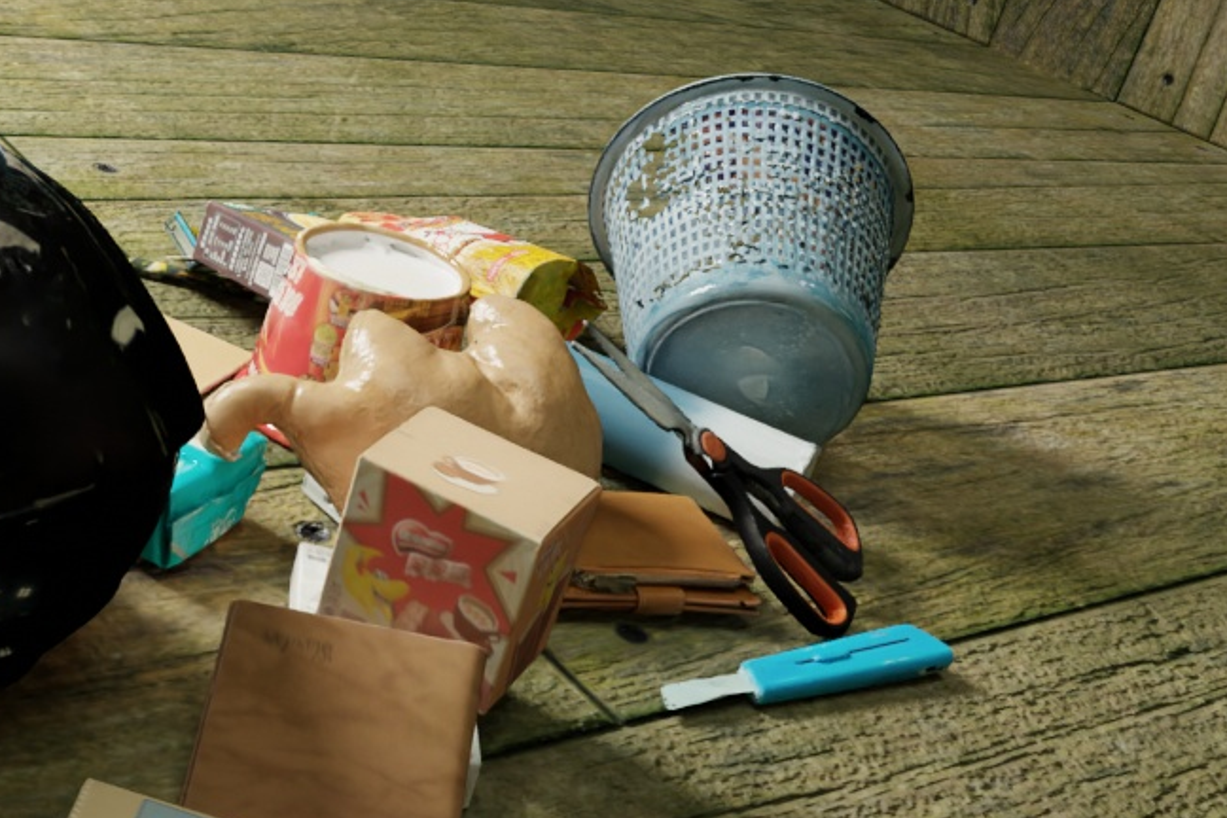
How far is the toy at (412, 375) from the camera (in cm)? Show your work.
Edge pixels: (201, 434), (586, 391)
Real size ≈ 20.2 cm
Size in pixels = √((586 - 201)² + (434 - 391)²) = 387 px
Focal length ≈ 1740 px
Depth = focal length × real size / size in pixels = 1740 × 20.2 / 387 = 90.8 cm
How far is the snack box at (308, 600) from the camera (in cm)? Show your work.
Edge pixels: (297, 543), (481, 749)
Real size ≈ 12.9 cm
Size in pixels = √((481 - 297)² + (749 - 543)²) = 276 px
Depth = focal length × real size / size in pixels = 1740 × 12.9 / 276 = 81.3 cm
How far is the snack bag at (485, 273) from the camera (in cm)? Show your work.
Edge pixels: (348, 212), (583, 328)
Real size ≈ 19.5 cm
Size in pixels = √((583 - 348)² + (328 - 212)²) = 262 px
Depth = focal length × real size / size in pixels = 1740 × 19.5 / 262 = 129.5 cm
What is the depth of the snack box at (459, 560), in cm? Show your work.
Edge pixels: (587, 476), (480, 709)
Real size ≈ 11.8 cm
Size in pixels = √((587 - 480)² + (709 - 476)²) = 256 px
Depth = focal length × real size / size in pixels = 1740 × 11.8 / 256 = 80.2 cm
